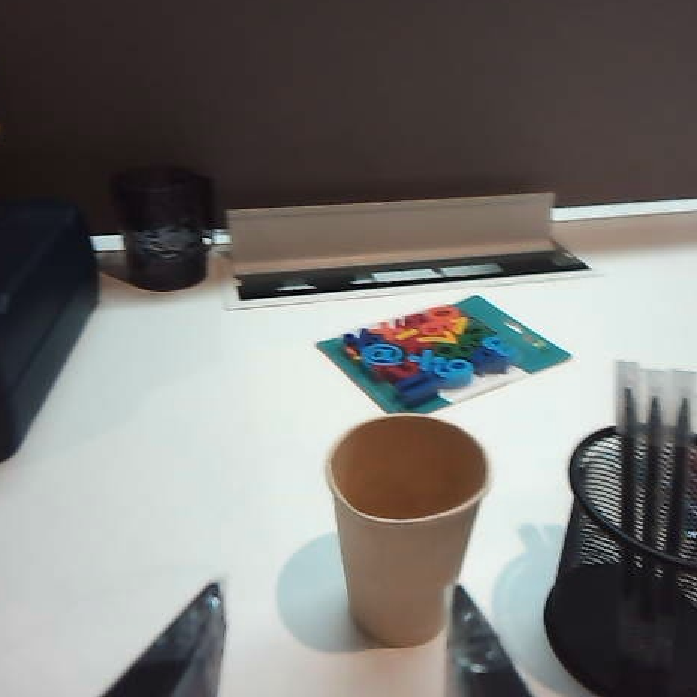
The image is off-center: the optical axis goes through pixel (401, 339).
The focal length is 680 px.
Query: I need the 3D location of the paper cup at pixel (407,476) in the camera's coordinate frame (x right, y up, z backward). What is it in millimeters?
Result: (3, -70, -350)
